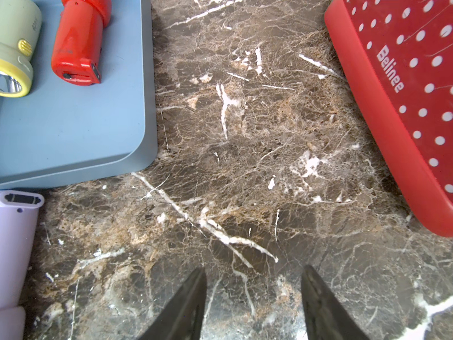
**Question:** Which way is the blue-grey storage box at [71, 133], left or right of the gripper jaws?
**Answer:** left

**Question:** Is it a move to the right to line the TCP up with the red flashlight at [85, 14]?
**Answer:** no

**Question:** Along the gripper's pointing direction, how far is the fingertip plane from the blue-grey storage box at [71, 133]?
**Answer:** 5.4 in

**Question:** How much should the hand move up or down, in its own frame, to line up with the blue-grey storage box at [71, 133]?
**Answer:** 1.1 in up

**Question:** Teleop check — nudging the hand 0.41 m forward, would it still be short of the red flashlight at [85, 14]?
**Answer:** no

